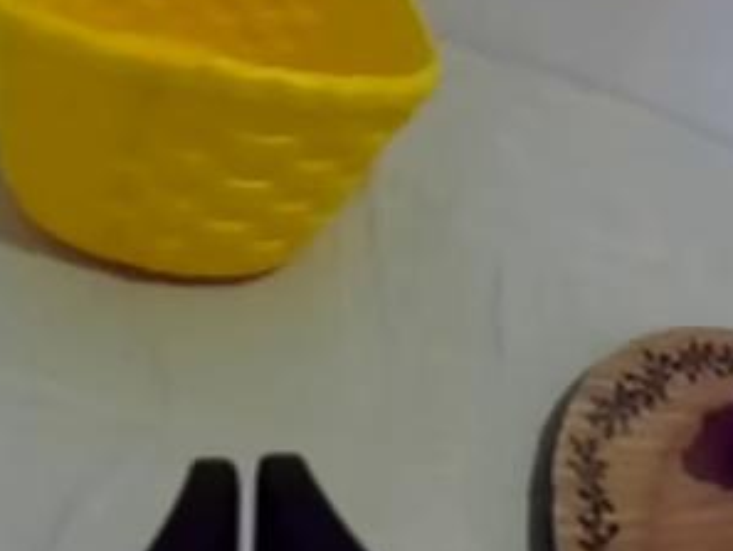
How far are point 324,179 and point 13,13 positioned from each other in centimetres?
14.1

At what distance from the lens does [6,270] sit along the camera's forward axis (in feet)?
1.288

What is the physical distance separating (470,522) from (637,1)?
46.7 cm

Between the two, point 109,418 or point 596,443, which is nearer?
point 109,418

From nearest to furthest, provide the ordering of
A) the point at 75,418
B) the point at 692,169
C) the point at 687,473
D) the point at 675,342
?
the point at 75,418
the point at 687,473
the point at 675,342
the point at 692,169

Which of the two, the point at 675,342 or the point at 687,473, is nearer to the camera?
the point at 687,473

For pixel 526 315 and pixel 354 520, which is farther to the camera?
pixel 526 315

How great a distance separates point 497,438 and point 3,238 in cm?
23.6

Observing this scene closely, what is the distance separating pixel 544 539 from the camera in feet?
1.220

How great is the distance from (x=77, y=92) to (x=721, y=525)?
1.091 ft

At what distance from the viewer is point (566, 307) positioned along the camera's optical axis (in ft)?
1.643

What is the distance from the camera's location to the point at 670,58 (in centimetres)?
71.0

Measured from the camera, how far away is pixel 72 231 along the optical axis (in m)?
0.393

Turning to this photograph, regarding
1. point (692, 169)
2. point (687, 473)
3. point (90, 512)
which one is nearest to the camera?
point (90, 512)

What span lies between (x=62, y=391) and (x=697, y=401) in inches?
11.89

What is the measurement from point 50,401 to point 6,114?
4.65 inches

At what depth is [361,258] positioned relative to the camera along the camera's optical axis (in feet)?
1.586

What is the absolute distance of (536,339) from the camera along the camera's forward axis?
1.550 feet

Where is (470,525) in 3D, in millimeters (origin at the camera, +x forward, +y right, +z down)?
(367, 42, 97)

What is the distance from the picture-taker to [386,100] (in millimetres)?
367

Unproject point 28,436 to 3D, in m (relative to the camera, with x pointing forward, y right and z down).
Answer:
(0.332, -0.124, 0.059)

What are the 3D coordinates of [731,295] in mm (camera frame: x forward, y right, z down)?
(569, 230, 10)

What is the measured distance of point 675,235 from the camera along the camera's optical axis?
0.604 m
